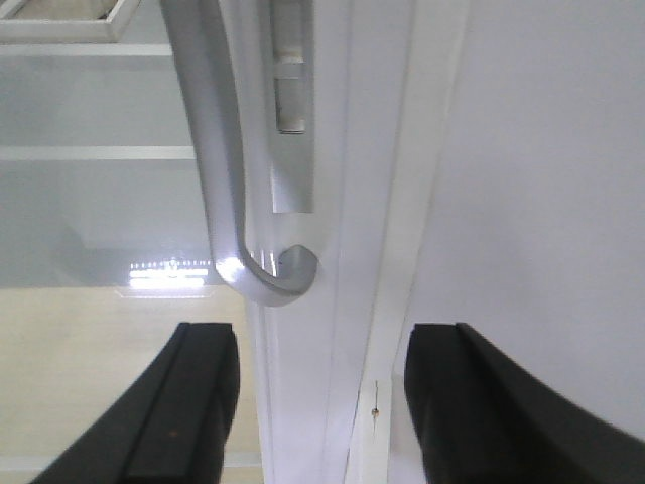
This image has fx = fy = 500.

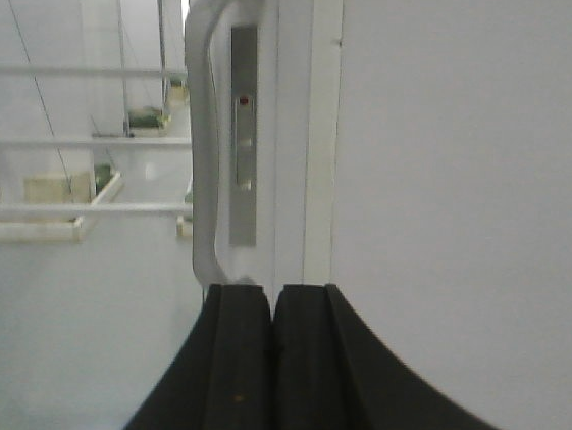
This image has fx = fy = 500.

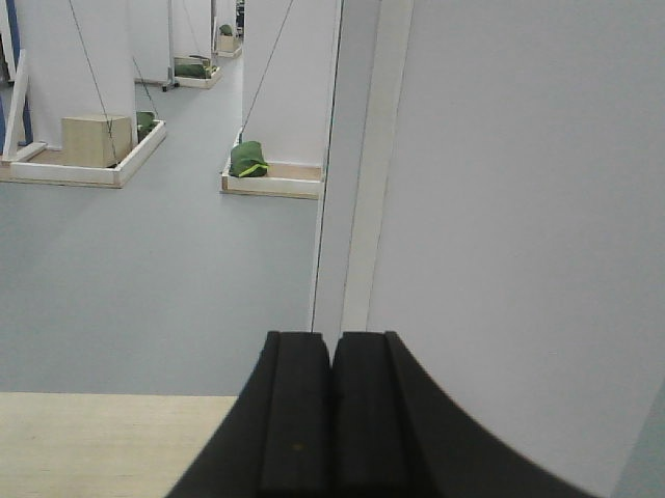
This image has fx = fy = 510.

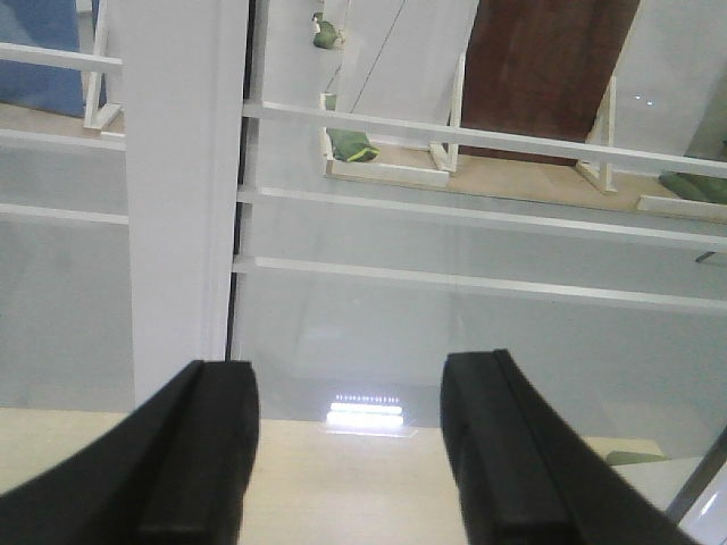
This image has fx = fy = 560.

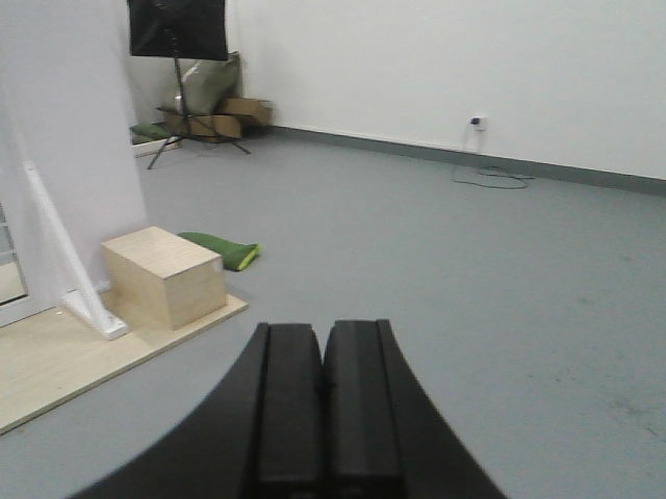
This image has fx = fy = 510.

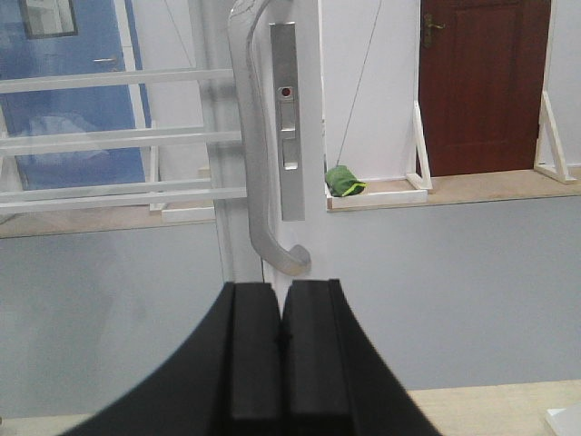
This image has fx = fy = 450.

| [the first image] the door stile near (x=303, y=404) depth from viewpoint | 496 millimeters |
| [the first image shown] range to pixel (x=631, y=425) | 574 millimeters |
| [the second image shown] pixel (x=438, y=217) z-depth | 552 millimeters |
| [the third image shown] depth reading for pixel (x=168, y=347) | 1895 millimeters |
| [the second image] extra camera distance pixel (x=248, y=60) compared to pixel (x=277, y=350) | 373 millimeters |
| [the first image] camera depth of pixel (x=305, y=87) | 267 millimeters |
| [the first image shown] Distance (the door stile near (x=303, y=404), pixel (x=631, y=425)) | 384 millimeters |
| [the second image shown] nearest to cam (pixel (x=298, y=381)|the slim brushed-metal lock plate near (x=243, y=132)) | Pixel (x=298, y=381) |
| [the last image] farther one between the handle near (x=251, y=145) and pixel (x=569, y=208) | Pixel (x=569, y=208) |
